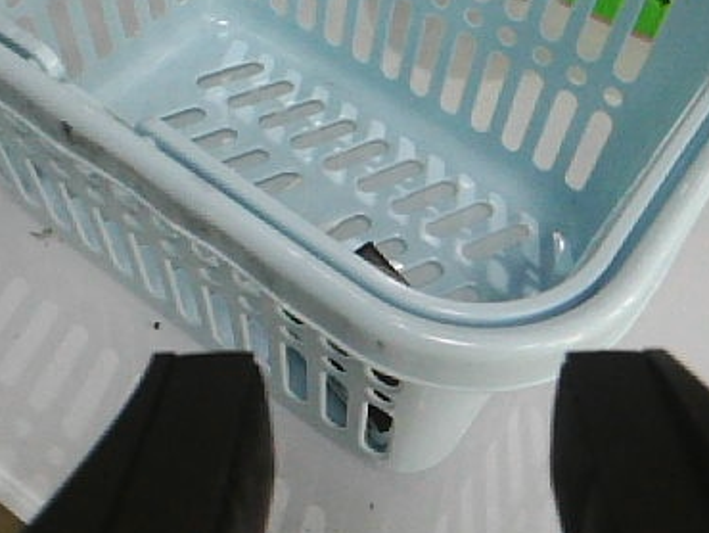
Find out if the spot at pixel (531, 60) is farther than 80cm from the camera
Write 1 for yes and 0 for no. 0
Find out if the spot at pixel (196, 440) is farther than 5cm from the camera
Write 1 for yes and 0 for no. 1
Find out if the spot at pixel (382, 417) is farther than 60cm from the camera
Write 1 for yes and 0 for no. 0
